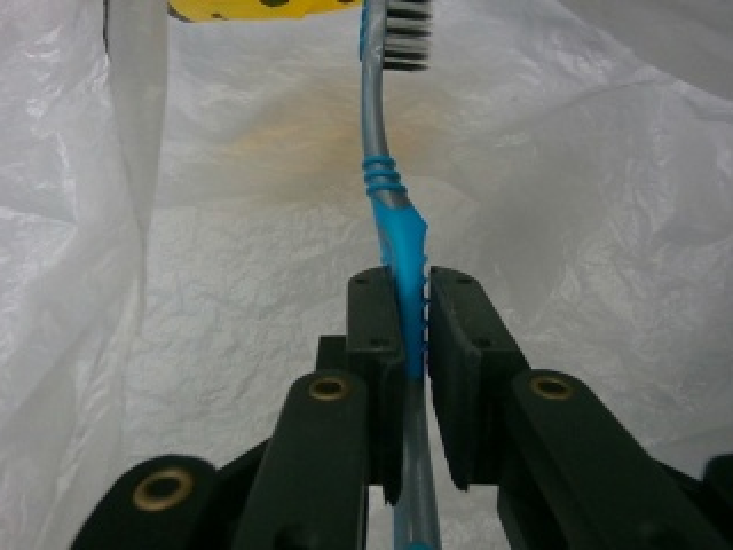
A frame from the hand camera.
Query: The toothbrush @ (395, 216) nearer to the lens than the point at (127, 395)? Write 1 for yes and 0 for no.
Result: 1
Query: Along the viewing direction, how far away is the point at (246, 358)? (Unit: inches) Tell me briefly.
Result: The range from the camera to the point at (246, 358) is 7.4 inches.
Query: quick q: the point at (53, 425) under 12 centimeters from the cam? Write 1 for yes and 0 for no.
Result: 0
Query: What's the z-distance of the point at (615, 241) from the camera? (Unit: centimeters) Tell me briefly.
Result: The z-distance from the camera to the point at (615, 241) is 21.5 centimeters.
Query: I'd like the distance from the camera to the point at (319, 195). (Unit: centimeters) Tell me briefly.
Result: The point at (319, 195) is at a depth of 22.8 centimeters.
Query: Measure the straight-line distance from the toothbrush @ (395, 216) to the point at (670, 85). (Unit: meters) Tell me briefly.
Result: The distance from the toothbrush @ (395, 216) to the point at (670, 85) is 0.246 meters.
